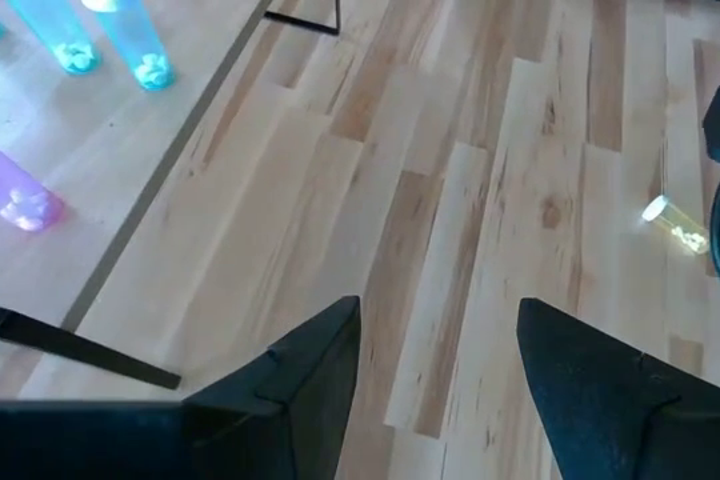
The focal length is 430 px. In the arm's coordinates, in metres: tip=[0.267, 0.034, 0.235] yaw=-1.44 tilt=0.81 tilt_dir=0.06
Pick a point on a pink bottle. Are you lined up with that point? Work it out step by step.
Pink bottle: at (36, 207)
Going straight down, the gripper lands at: (396, 411)
Gap right in the image ~ -0.188 m
Gap up in the image ~ 0.077 m
Image right, in the arm's axes = (cos(yaw), sin(yaw)) = (cos(-1.44), sin(-1.44)) = (0.130, -0.991)
Image up, in the arm's axes = (-sin(yaw), cos(yaw)) = (0.991, 0.130)
Move = gap right * image right + gap up * image up = -0.188 * (0.130, -0.991) + 0.077 * (0.991, 0.130) = (0.052, 0.196) m
New position = tip + move = (0.267, 0.034) + (0.052, 0.196) = (0.319, 0.230) m
Length of the move = sqrt(0.052**2 + 0.196**2) = 0.203 m
Lined up (within 0.02 m)? 0.203 >= 0.02, so no
